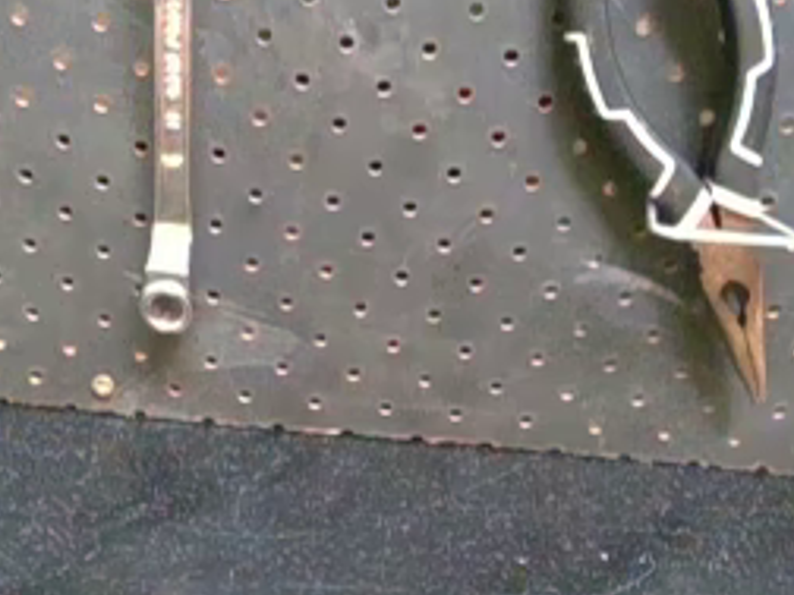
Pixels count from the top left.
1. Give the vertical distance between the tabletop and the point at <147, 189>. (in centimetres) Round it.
9
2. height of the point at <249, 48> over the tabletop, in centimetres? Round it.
14
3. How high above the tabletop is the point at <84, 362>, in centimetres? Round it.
2
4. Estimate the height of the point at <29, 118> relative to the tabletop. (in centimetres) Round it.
11
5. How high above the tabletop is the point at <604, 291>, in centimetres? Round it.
7
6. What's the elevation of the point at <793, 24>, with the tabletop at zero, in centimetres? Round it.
16
